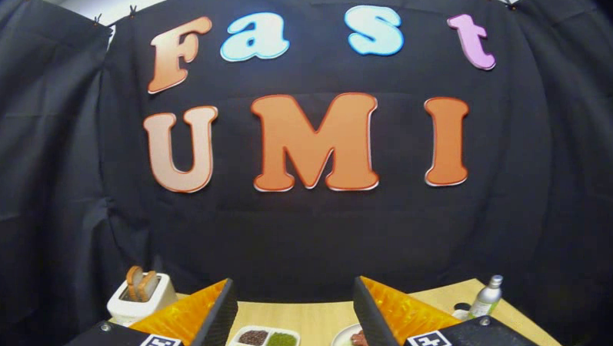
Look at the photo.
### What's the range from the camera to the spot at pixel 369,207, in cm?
around 71.1 centimeters

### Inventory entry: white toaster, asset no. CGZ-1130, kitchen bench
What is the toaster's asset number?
The toaster's asset number is CGZ-1130.

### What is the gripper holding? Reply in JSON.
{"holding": null}

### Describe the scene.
A gripper with two orange fingers faces a light wooden table in front of a black curtain. Large colourful letters on the curtain spell "Fast UMI". On the table are a white toaster with bread in it, dishes of food and a silvery bottle.

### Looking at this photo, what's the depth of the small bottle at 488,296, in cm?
around 39.0 centimeters

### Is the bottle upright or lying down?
The bottle is standing upright.

